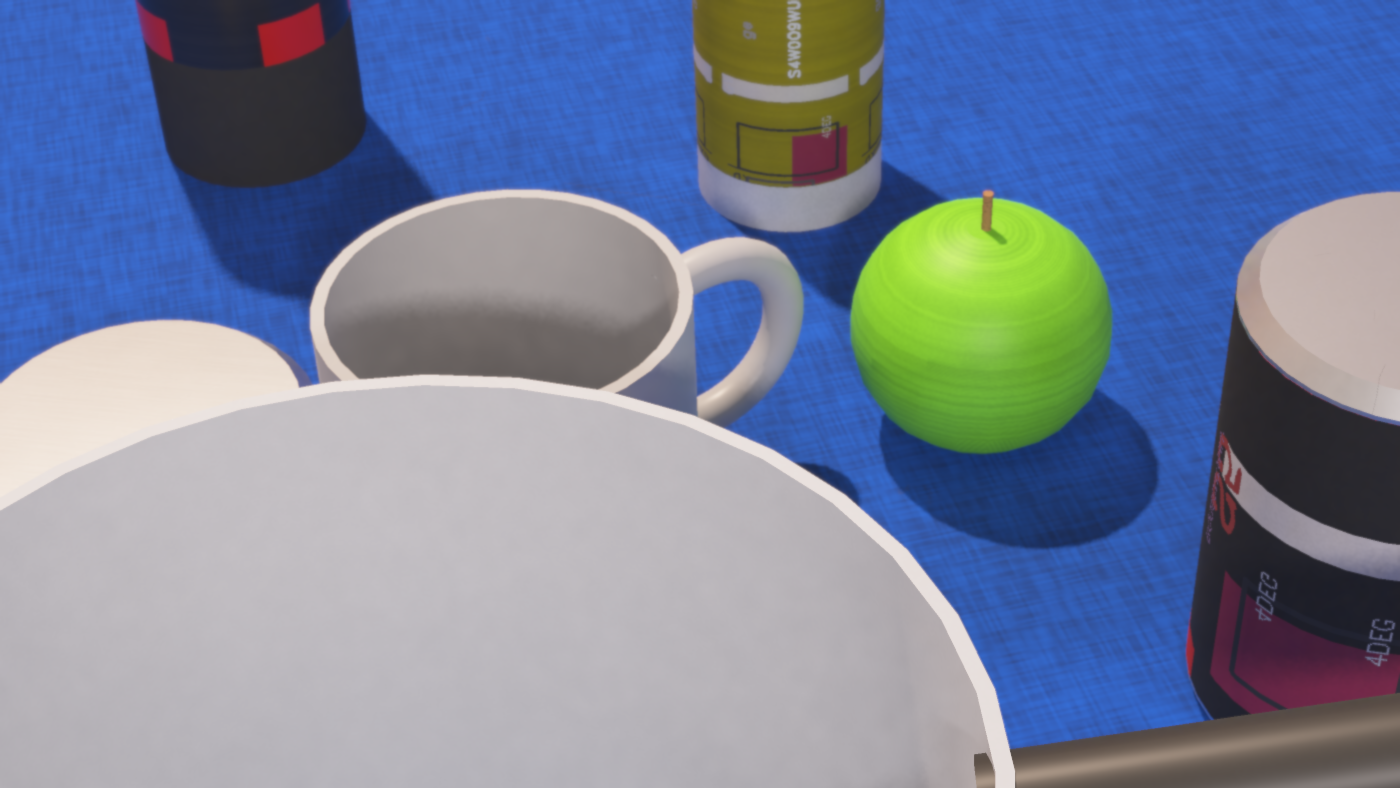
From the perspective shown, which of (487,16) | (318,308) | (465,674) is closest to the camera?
(465,674)

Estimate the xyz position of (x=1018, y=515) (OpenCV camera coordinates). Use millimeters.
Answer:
(77, 29, 588)

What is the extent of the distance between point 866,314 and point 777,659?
0.145 m

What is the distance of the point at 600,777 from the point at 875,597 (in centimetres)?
11.1

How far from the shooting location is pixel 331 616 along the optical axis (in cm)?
48.3

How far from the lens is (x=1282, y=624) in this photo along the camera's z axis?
1.622 ft

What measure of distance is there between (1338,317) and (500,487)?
164mm

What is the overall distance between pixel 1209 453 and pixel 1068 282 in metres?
0.064

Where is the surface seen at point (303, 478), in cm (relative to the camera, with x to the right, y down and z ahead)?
(-7.5, 1.6, 46.1)

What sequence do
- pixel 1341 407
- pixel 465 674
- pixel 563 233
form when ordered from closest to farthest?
pixel 1341 407 < pixel 465 674 < pixel 563 233

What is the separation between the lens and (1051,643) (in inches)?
21.85

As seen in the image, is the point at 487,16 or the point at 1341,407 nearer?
the point at 1341,407

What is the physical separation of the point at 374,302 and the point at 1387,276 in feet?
0.746

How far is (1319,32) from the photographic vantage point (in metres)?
0.753

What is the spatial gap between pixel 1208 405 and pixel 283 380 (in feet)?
0.760

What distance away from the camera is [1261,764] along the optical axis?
14.45 inches

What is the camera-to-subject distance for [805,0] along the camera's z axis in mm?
633

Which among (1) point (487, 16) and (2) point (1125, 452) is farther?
(1) point (487, 16)

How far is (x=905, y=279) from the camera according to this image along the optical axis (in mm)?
576

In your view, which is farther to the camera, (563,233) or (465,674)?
(563,233)

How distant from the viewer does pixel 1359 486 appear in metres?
0.462

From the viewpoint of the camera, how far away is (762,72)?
0.648m

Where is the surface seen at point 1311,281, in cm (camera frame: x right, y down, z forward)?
(12.0, -2.2, 47.6)
